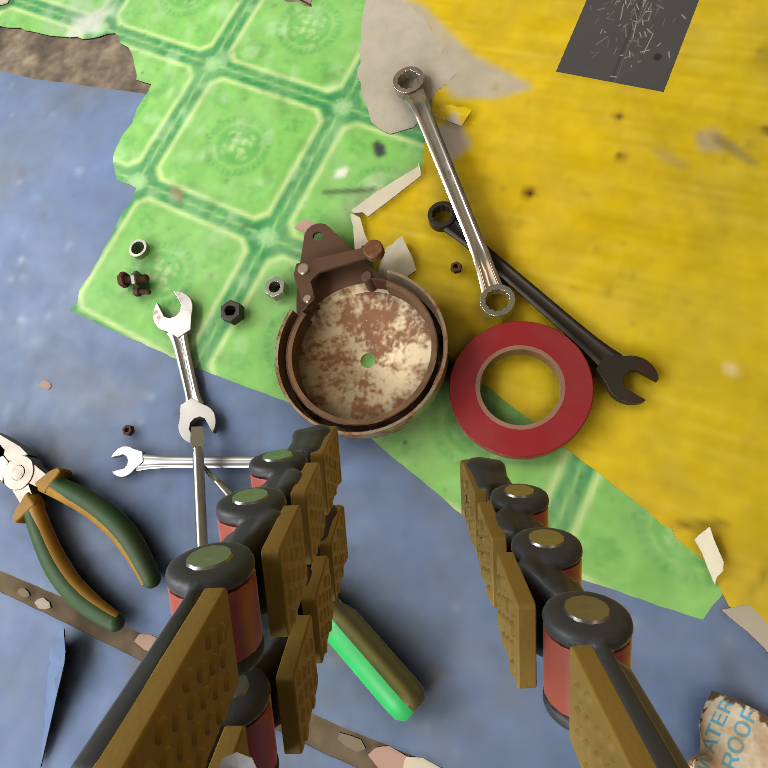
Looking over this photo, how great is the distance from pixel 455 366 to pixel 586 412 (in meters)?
0.083

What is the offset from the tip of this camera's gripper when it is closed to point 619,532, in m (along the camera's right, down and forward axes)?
(0.129, 0.047, 0.169)

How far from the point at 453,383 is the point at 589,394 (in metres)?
0.081

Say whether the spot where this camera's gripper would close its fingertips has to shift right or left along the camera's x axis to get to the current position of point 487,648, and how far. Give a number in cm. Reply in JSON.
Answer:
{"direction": "right", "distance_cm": 5.3}

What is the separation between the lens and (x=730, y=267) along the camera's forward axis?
36.2cm

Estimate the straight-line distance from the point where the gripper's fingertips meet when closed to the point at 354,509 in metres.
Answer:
0.209

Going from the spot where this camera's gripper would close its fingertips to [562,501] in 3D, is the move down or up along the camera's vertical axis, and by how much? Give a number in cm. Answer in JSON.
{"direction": "down", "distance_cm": 3.1}

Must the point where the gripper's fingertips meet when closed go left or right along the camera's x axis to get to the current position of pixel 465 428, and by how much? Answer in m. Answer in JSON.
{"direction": "right", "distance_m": 0.045}

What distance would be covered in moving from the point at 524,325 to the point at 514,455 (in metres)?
0.082

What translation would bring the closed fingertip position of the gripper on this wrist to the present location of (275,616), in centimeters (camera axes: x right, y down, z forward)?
(-2.5, 0.5, -5.7)

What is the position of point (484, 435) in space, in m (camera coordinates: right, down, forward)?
(0.061, 0.031, 0.353)

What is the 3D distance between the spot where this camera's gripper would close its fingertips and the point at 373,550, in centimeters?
20.5

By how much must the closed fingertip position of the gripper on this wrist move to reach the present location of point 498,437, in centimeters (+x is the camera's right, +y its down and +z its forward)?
(6.4, -0.6, 18.7)

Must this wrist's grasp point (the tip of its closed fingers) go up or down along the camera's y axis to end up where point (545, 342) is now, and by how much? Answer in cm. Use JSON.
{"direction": "up", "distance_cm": 6.3}

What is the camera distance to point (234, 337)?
418mm

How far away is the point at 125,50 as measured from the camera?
523 mm

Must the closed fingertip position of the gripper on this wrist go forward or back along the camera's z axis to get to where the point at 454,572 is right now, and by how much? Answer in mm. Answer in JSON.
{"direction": "forward", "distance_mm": 181}

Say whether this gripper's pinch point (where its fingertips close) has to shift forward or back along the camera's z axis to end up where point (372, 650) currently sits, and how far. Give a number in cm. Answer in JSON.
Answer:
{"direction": "forward", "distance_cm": 15.9}

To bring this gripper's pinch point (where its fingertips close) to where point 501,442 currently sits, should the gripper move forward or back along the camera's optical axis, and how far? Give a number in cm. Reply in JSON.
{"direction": "forward", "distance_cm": 18.5}

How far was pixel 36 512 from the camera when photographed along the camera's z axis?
1.301ft
